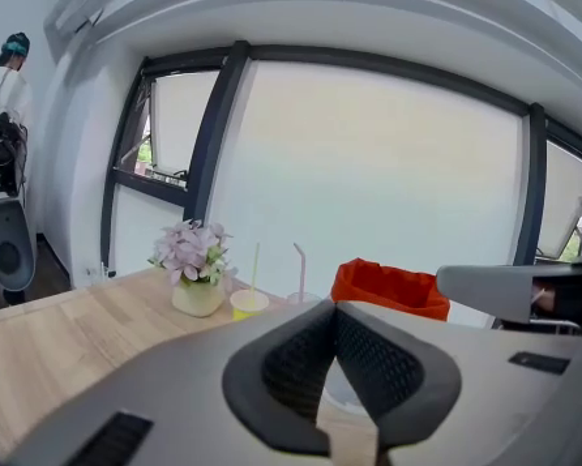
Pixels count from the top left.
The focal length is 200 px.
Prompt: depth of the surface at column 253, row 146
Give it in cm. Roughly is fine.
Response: about 92 cm

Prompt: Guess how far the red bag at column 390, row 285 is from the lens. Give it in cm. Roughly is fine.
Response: about 34 cm

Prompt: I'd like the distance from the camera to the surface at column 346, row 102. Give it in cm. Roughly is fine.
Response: about 76 cm

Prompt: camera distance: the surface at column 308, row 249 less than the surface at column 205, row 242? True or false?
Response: false

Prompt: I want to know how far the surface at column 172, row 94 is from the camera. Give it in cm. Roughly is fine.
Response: about 106 cm

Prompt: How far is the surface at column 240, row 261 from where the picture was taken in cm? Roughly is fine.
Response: about 101 cm

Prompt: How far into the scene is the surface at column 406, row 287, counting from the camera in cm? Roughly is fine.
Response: about 32 cm

